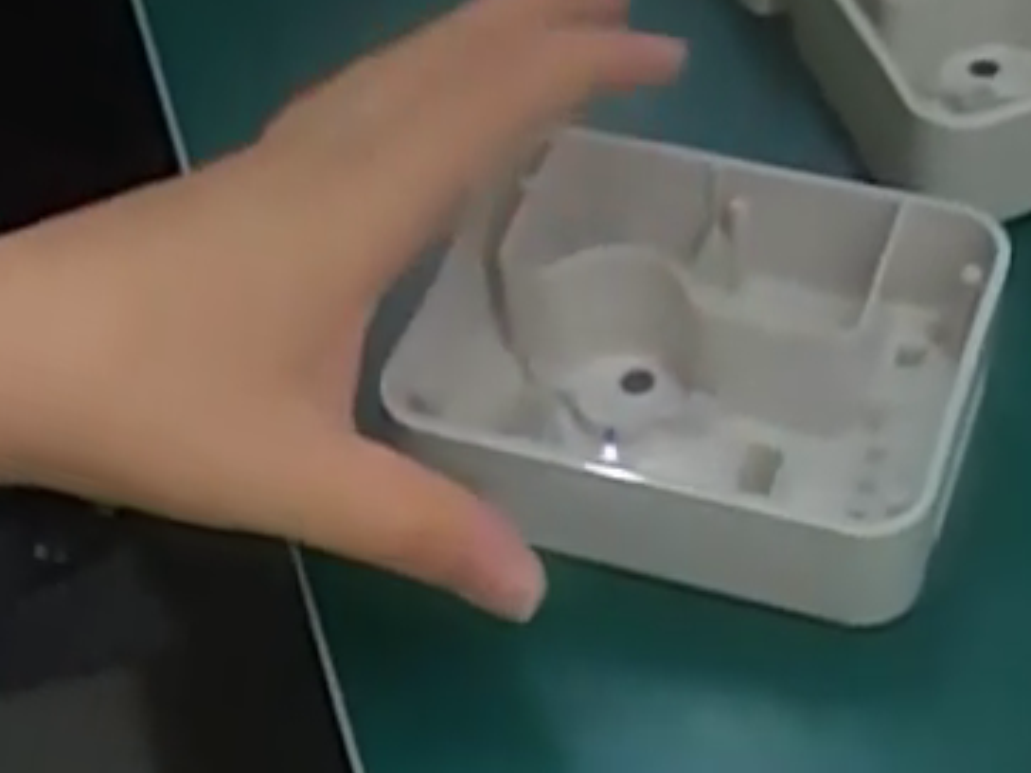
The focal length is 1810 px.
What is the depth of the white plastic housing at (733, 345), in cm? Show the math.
Endpoints: (420, 301), (972, 436)
Real span ≈ 13.4 cm
Span in pixels = √((972 - 420)² + (436 - 301)²) = 568 px
Depth = focal length × real span / span in pixels = 1810 × 13.4 / 568 = 42.7 cm
